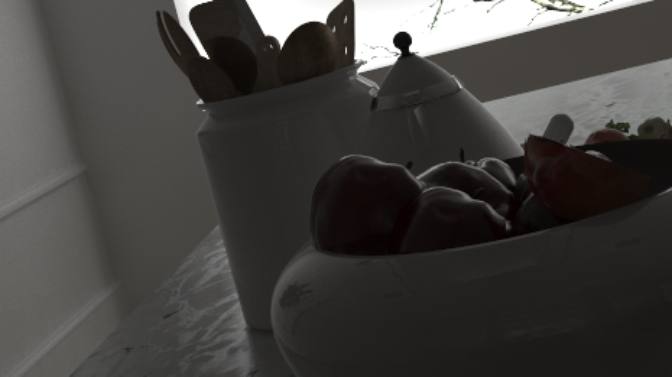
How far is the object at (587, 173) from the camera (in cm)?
60.2
